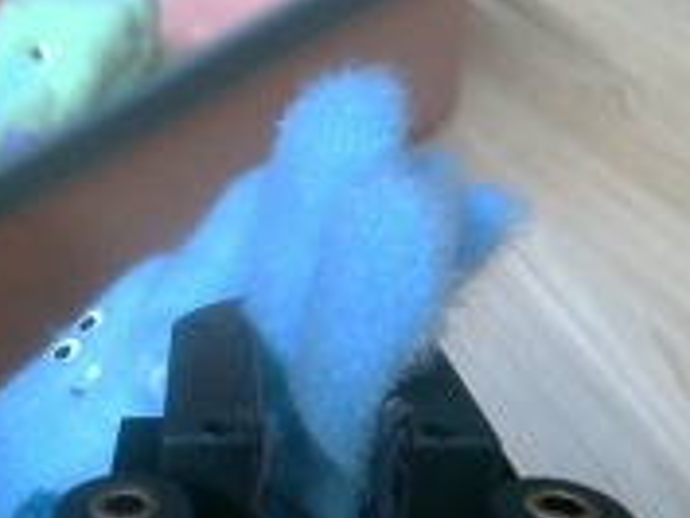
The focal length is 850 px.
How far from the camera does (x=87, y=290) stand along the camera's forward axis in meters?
0.258

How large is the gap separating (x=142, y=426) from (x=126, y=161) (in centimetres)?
15.3

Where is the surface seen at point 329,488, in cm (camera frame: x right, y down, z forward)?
(-0.2, 2.4, 8.7)

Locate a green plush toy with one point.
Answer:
(29, 72)

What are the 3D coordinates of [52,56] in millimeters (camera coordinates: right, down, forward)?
(-101, -70, 286)

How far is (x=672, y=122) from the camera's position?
30.7 cm

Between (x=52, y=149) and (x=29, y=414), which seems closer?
(x=29, y=414)

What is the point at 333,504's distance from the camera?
3.42 inches

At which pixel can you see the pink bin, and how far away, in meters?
(165, 87), 0.216 meters

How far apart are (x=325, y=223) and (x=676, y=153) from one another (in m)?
0.234

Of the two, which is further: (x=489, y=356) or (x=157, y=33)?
(x=157, y=33)

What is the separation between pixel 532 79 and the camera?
0.325 m

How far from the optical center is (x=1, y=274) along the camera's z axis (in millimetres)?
229

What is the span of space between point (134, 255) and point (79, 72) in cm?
6.8

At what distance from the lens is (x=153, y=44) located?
29.3cm

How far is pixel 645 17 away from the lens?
338 mm

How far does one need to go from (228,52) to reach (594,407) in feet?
0.457

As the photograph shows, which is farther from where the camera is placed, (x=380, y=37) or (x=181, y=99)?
(x=380, y=37)

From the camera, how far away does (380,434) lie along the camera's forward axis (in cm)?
8.5
